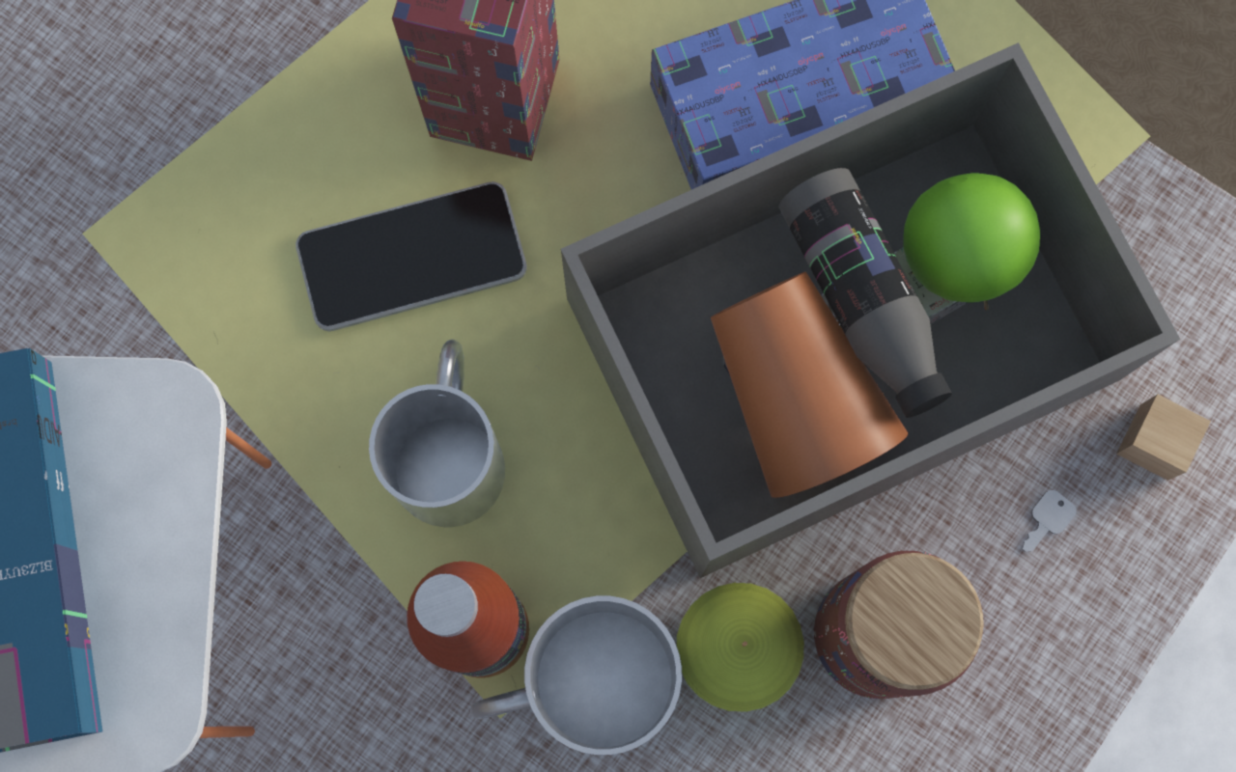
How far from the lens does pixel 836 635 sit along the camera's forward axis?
95.8 cm

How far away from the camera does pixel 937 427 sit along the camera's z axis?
1.09 metres

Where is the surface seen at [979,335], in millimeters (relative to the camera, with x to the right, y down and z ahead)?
(233, -33, 1103)

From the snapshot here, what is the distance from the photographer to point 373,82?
114.0 centimetres

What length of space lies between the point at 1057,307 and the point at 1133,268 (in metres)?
0.12

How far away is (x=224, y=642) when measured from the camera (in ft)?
3.51

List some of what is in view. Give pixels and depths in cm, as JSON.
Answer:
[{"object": "bottle", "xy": [866, 287], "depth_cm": 98.7}, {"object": "mug", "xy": [597, 676], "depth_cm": 106.1}]

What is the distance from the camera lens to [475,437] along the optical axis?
42.90 inches

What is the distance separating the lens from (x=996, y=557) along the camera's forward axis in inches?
42.51

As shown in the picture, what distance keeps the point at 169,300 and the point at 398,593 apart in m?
0.24

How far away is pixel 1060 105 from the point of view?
1.14 meters

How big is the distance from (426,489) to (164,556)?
0.825 ft

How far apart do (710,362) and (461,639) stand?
296 mm

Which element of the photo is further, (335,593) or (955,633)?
(335,593)

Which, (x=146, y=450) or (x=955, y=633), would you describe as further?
(x=955, y=633)

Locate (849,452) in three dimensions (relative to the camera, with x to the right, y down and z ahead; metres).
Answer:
(0.133, 0.038, 0.981)

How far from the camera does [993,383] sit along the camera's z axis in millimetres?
1097

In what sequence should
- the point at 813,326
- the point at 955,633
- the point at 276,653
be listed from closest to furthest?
the point at 955,633 → the point at 813,326 → the point at 276,653
